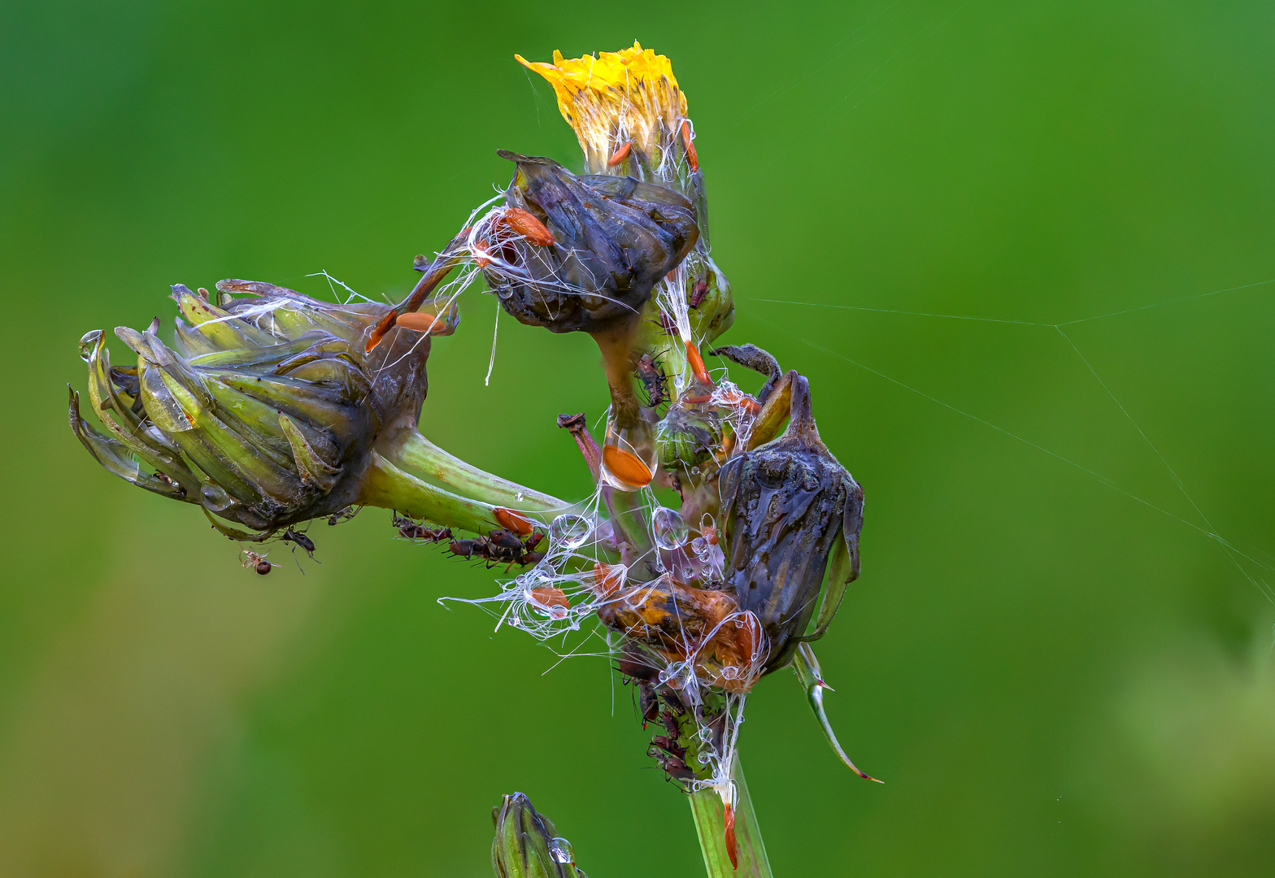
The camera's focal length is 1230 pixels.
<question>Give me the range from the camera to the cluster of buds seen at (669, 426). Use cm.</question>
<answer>6.7</answer>
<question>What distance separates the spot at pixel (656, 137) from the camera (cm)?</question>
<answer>7.1</answer>
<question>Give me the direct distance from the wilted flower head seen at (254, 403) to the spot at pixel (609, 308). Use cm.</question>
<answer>2.0</answer>
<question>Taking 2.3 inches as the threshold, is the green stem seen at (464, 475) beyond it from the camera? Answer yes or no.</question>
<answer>Yes.</answer>
